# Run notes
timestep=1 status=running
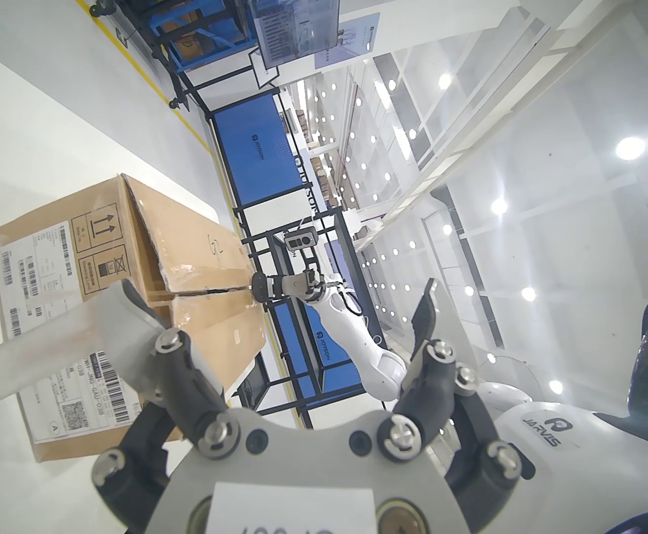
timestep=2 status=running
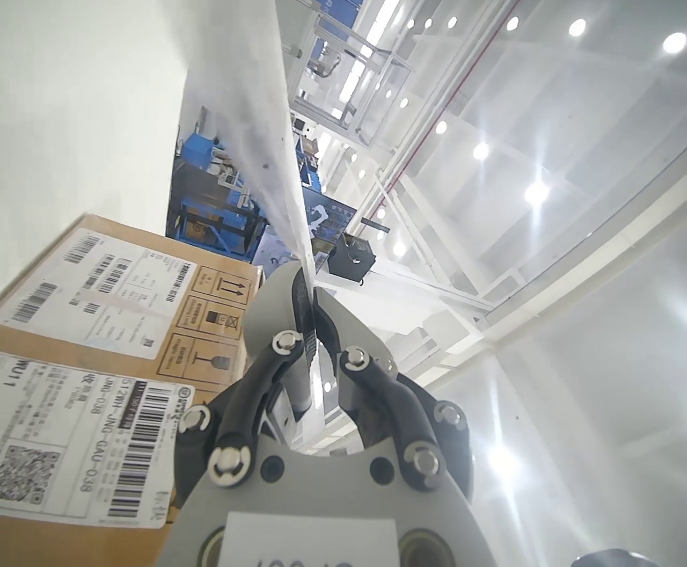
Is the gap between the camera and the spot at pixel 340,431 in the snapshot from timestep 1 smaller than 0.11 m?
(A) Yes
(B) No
A
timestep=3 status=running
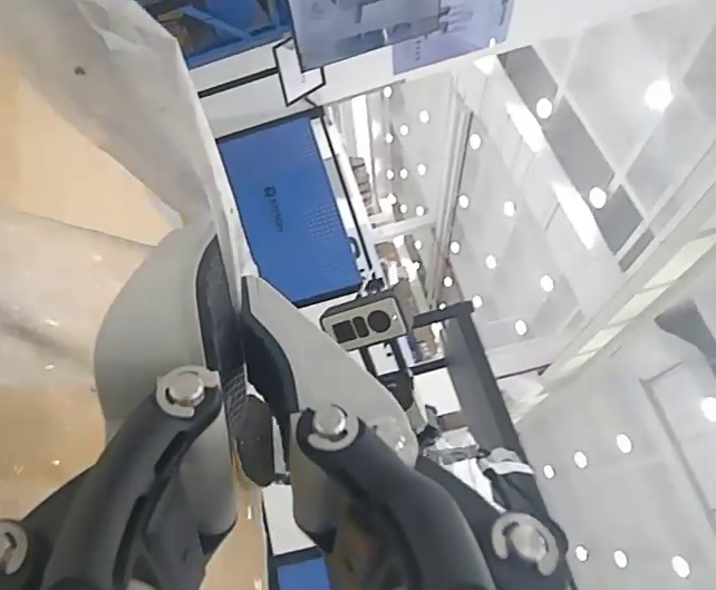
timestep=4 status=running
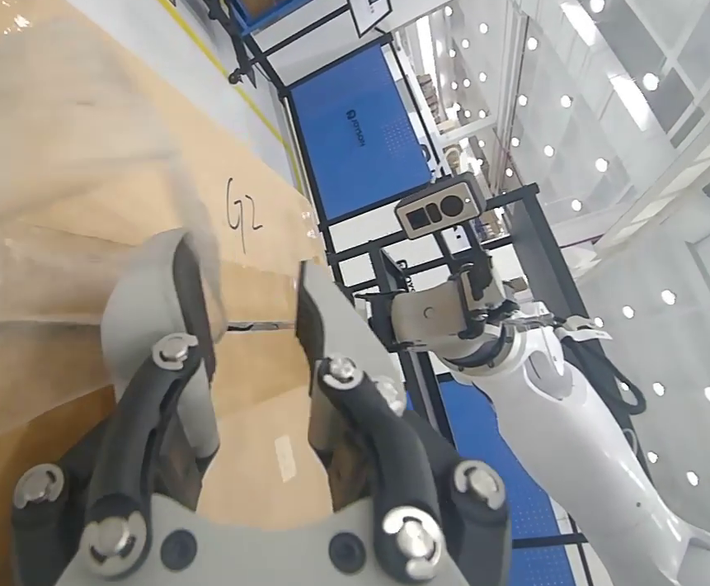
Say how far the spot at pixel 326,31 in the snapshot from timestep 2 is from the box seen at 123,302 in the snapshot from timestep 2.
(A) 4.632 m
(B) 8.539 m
A
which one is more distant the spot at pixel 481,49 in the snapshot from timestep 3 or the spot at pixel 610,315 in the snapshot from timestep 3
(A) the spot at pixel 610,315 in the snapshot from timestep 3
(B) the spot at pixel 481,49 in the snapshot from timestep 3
A
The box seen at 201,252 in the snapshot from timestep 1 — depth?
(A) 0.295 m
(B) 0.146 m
A
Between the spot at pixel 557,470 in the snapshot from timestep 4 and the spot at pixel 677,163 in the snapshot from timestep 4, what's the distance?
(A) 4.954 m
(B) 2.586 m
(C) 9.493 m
A
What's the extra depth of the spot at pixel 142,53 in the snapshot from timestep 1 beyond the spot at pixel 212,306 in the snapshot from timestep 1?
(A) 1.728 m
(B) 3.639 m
A
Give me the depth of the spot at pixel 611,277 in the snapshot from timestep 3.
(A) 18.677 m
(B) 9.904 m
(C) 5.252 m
C
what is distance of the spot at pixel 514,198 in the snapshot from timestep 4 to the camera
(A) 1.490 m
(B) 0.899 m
B
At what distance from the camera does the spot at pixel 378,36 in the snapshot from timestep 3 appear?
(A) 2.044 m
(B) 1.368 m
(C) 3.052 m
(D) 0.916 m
C
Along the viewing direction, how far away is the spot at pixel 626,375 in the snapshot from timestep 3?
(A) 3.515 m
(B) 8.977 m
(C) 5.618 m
C
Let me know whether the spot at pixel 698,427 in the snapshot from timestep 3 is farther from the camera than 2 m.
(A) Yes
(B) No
A
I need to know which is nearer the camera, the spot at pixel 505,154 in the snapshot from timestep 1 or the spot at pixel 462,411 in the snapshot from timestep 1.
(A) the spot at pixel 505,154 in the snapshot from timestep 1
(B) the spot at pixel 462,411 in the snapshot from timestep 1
B
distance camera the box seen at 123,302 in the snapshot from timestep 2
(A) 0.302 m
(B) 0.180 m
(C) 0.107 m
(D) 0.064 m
B
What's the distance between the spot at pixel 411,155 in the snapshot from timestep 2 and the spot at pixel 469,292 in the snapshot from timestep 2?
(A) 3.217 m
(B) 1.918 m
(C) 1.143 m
A
